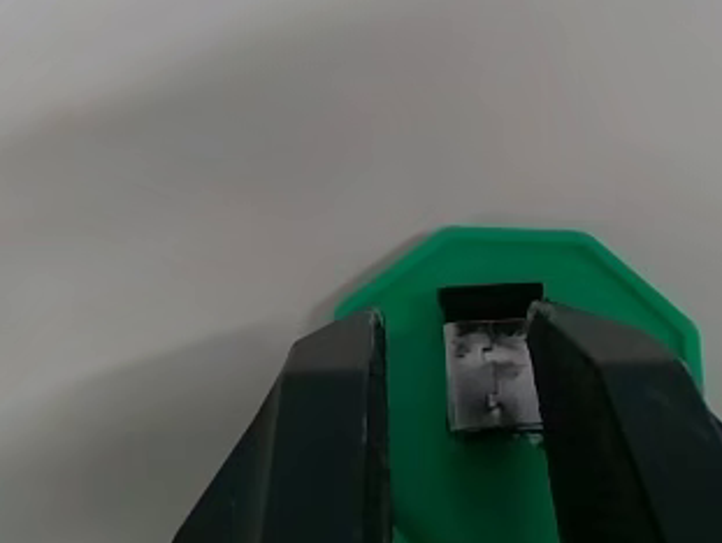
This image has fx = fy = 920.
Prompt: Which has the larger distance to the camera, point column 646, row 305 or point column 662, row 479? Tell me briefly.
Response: That's point column 646, row 305.

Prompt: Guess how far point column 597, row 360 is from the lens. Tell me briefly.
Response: Estimated at 7.5 cm.

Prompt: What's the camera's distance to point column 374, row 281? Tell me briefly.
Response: Looks like 12.5 cm.

